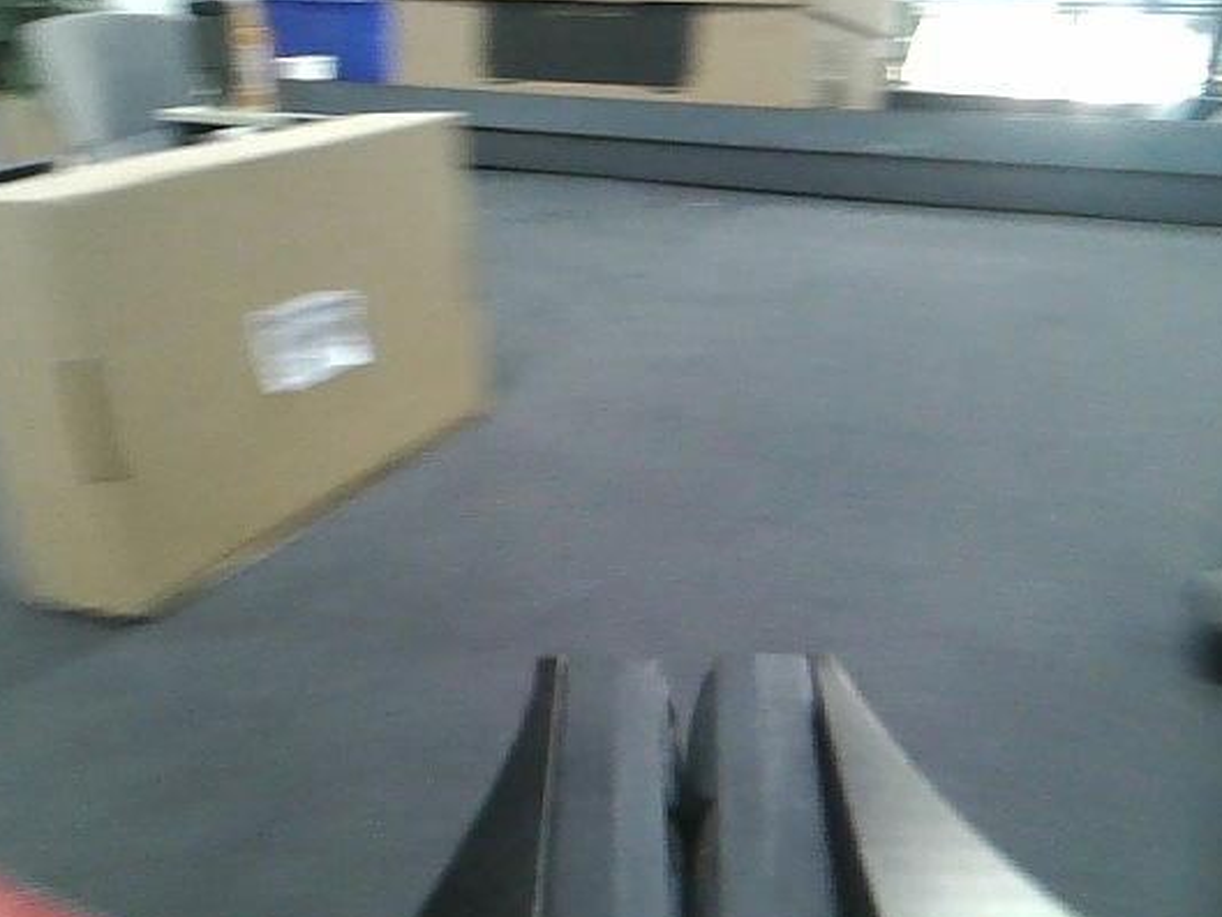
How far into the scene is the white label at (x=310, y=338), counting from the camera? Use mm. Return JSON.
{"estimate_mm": 521}
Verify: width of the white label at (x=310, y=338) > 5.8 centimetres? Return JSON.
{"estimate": false}
